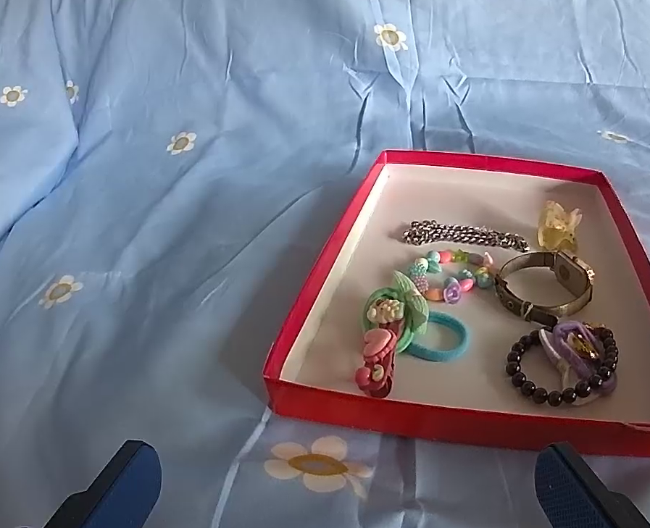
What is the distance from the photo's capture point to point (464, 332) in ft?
0.774

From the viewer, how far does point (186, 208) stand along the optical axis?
0.452 meters

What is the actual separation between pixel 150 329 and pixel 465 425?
0.219 m

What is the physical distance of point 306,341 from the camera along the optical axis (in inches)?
9.62

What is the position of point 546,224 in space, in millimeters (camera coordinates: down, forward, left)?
(-31, 288, -155)

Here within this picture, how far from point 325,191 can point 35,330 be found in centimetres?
28.6

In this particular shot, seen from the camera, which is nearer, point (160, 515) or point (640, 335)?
point (160, 515)

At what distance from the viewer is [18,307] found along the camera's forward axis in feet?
1.188

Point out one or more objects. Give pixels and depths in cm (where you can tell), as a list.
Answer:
- bedspread (151, 203): 48.7 cm
- watch (547, 285): 26.6 cm
- red tray (477, 421): 16.7 cm
- silver chain (462, 235)

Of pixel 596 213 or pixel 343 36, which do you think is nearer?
pixel 596 213

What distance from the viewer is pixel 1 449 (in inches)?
8.98

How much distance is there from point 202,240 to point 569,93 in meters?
0.508

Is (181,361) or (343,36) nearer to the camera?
(181,361)

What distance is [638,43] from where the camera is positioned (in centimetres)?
48.9

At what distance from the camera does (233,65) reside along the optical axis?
1.981 feet

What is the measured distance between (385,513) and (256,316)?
0.481ft

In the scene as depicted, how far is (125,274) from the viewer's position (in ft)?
1.215

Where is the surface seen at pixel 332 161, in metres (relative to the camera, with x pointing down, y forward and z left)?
(-0.119, 0.513, -0.008)
